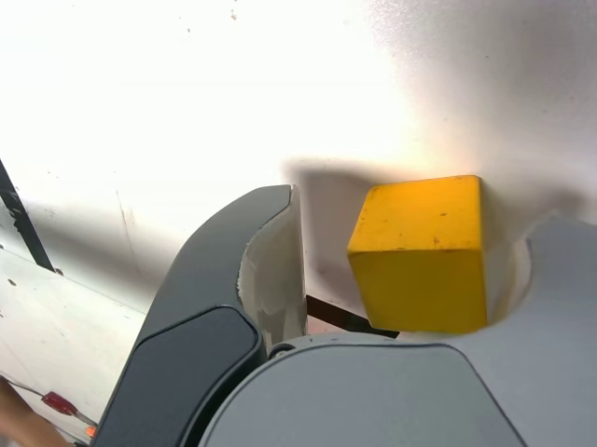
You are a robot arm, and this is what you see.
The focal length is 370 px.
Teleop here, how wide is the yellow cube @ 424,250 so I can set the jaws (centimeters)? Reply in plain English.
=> Close to 3.8 cm.
